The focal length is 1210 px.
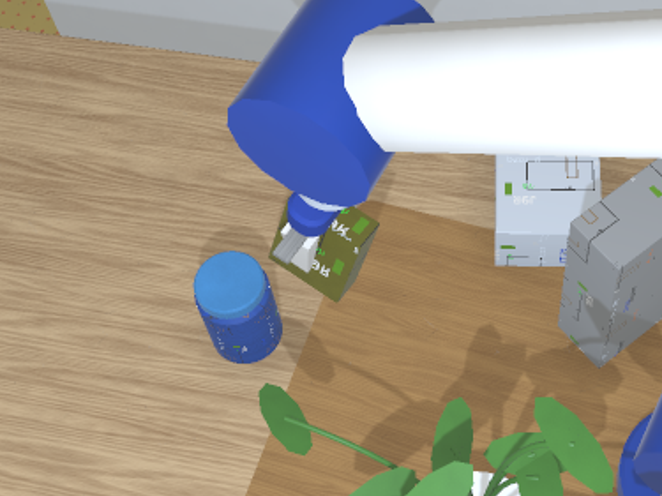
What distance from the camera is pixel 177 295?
3.953 ft

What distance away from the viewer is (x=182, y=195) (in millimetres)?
1263

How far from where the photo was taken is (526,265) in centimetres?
117.6

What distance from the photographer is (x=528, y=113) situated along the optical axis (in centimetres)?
63.6

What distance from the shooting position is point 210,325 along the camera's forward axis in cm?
109.7

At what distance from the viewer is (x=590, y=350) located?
110.6 centimetres

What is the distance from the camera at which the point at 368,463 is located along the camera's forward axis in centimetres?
109.8

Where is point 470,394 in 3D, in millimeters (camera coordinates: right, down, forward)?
(129, 135, 1119)

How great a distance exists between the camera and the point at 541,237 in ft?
3.694

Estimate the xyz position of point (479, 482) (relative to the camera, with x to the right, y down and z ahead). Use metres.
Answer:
(0.118, 0.187, 0.967)

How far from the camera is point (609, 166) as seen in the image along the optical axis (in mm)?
1225
